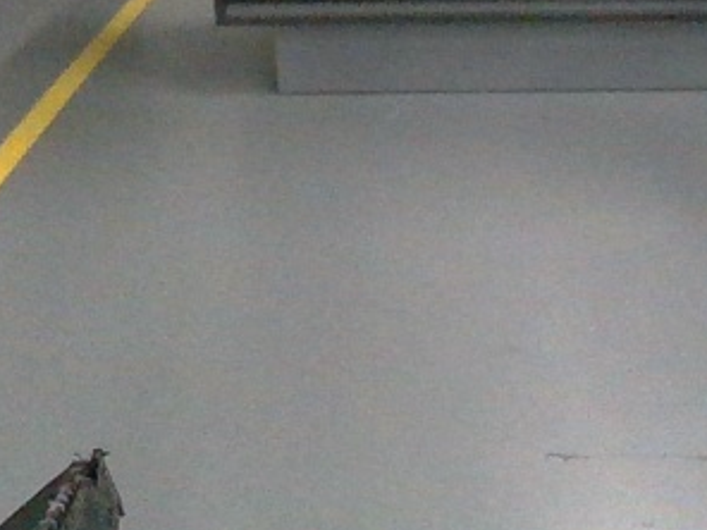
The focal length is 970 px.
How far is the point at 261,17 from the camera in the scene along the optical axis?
1.615 m

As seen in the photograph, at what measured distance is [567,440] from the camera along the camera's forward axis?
94.3cm

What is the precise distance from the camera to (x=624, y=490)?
2.885 feet

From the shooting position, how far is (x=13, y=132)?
5.514 ft
